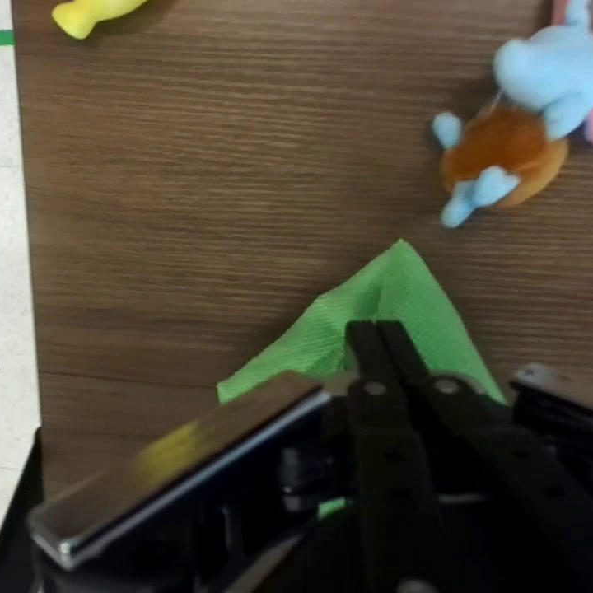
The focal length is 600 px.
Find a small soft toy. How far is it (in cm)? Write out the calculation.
Location: (557, 75)
Endpoints: (494, 60), (556, 174)
Span in pixels = sqrt((556 - 494)^2 + (174 - 60)^2) = 130 px
Physical span ≈ 5.1 cm
Depth = focal length * physical span / span in pixels = 600 * 5.1 / 130 = 23.5 cm
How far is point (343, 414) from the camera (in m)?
0.126
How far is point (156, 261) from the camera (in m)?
0.307
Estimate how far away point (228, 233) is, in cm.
29.8
